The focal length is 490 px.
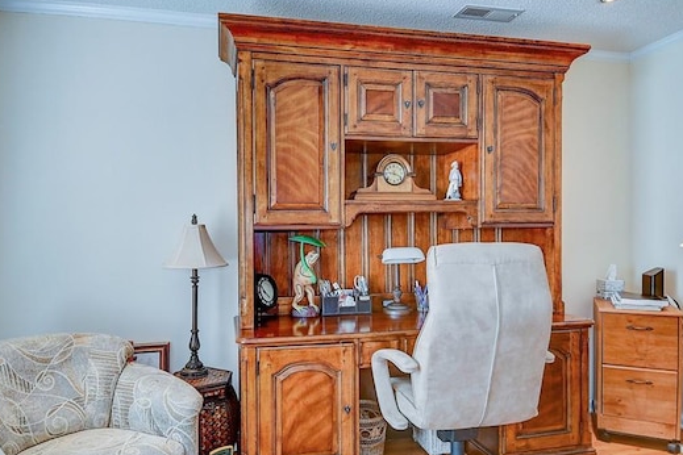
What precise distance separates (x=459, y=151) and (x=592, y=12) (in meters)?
1.05

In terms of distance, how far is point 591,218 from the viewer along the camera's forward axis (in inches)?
137

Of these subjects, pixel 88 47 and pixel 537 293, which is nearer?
pixel 537 293

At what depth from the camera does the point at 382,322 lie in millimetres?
2580

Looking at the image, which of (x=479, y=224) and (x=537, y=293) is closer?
(x=537, y=293)

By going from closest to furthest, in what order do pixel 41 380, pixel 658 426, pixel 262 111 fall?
1. pixel 41 380
2. pixel 262 111
3. pixel 658 426

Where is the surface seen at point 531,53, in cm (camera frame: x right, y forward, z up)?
(103, 277, 95)

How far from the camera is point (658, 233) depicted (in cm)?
336

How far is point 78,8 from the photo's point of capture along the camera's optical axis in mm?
2627

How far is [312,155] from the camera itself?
2.52 m

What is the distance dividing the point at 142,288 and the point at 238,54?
1381 mm

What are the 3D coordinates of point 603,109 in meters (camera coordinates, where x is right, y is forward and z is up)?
(1.81, 3.52, 0.81)

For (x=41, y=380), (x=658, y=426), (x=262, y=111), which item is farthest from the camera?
(x=658, y=426)

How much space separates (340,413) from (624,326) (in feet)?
5.81

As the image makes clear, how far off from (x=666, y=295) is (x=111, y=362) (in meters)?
3.35

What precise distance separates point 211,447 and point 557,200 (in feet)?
7.50

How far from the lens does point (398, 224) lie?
9.92ft

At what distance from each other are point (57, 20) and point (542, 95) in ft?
8.83

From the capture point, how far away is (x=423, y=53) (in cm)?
263

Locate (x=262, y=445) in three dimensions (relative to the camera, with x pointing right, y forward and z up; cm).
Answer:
(-37, 225, -101)

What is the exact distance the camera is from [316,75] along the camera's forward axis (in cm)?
251

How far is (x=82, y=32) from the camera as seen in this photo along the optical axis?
266 centimetres
